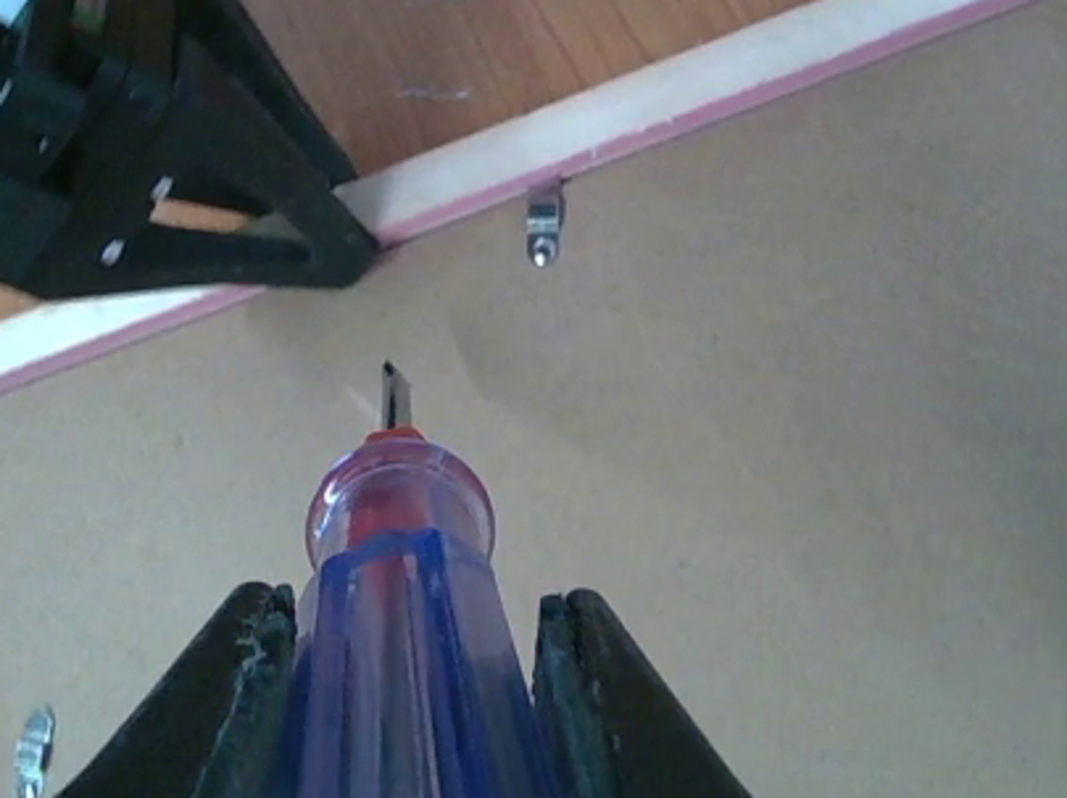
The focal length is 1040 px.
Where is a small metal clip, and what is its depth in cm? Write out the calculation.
Pixel: (546, 209)
Opposite edges: (544, 190), (544, 264)
Apparent size = 264 - 190 = 74 px
Real size: about 1.8 cm
Depth = focal length * real size / apparent size = 1040 * 1.8 / 74 = 25.3 cm
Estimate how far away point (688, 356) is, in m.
0.24
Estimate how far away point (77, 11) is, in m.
0.18
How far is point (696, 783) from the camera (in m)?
0.06
